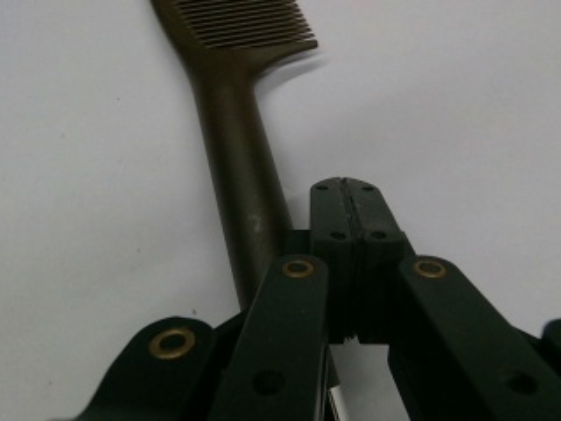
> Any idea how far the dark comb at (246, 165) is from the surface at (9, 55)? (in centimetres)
10.9 cm
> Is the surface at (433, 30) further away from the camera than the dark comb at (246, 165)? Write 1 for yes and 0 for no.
1
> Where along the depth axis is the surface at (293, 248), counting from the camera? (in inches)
3.3 in
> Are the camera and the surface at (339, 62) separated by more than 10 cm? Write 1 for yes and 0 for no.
1
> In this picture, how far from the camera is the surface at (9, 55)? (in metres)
0.145 m
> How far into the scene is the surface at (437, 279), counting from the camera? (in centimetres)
6.7 cm
